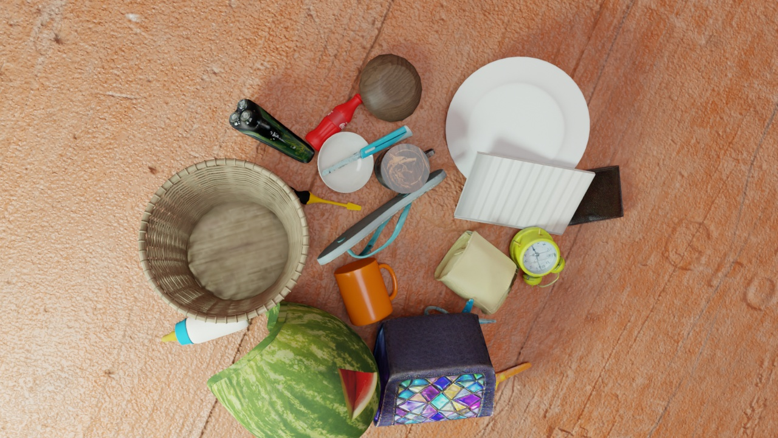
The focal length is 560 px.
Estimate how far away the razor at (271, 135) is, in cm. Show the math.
Edges: (235, 110), (313, 156)
Physical size across the view ≈ 15.0 cm
Size in pixels = √((313 − 235)² + (156 − 110)²) = 91 px
Depth = focal length × physical size / size in pixels = 560 × 15.0 / 91 = 92.3 cm
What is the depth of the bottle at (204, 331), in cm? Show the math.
Edges: (162, 336), (246, 327)
Physical size across the view ≈ 14.4 cm
Size in pixels = √((246 − 162)² + (336 − 327)²) = 84 px
Depth = focal length × physical size / size in pixels = 560 × 14.4 / 84 = 96.0 cm
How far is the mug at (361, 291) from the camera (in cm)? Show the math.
Edges: (358, 259), (380, 321)
Physical size across the view ≈ 11.4 cm
Size in pixels = √((380 − 358)² + (321 − 259)²) = 66 px
Depth = focal length × physical size / size in pixels = 560 × 11.4 / 66 = 96.7 cm
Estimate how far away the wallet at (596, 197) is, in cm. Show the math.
Edges: (596, 168), (596, 221)
Physical size across the view ≈ 9.9 cm
Size in pixels = 221 − 168 = 53 px
Depth = focal length × physical size / size in pixels = 560 × 9.9 / 53 = 104.6 cm
